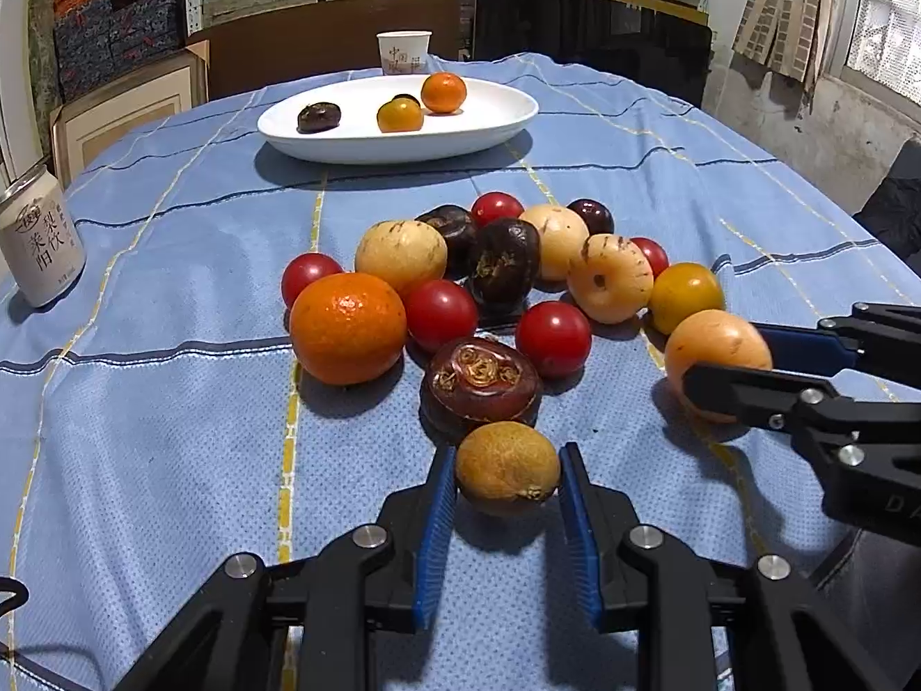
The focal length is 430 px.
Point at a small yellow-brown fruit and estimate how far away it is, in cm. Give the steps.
Pixel: (505, 465)
Opposite edges: (492, 424), (522, 513)
Size in the image = sqrt((522 - 492)^2 + (513 - 424)^2) = 94 px
Actual size ≈ 2.5 cm
Distance = focal length * actual size / size in the image = 430 * 2.5 / 94 = 11.4 cm
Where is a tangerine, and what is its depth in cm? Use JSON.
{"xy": [347, 321], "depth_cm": 13.9}
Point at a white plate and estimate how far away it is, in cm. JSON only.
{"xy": [494, 113], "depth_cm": 38.5}
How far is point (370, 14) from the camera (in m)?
0.973
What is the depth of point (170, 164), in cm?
31.3
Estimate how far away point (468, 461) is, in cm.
11.0
